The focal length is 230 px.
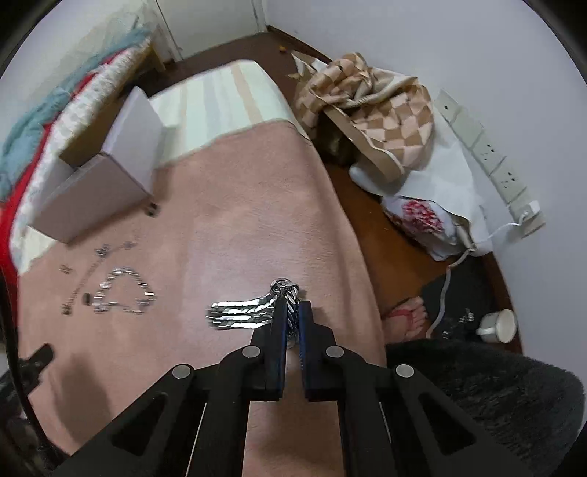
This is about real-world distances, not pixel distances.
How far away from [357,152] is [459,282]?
0.472 meters

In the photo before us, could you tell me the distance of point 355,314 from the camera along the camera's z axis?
144mm

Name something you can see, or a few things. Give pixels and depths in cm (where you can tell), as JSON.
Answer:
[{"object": "thick silver chain bracelet", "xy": [242, 312]}, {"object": "pink cloth", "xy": [239, 228], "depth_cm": 16.1}, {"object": "white bag", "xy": [433, 217], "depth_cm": 41.7}, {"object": "checkered bag", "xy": [371, 114], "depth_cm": 53.3}, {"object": "cup", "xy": [499, 327]}, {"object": "power strip", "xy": [484, 154]}]

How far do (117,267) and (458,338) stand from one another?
70.8cm

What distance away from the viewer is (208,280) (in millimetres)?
150

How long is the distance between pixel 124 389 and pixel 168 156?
0.231 meters

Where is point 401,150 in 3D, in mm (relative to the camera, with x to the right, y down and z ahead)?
(255, -230, 443)

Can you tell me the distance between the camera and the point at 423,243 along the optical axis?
519 millimetres

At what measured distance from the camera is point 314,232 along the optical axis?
15.5 cm

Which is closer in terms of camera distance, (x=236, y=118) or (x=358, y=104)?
(x=236, y=118)

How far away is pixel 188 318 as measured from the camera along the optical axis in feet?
0.466

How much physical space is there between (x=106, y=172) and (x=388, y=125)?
60.6 cm

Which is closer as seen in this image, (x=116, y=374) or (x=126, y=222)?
(x=116, y=374)

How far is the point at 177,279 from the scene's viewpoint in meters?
0.153

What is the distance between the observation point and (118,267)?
16.3 centimetres

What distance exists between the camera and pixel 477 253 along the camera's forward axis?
0.405 m

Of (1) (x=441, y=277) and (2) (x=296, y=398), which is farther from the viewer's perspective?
(1) (x=441, y=277)

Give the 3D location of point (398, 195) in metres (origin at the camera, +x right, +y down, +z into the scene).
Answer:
(0.268, -0.135, 0.513)
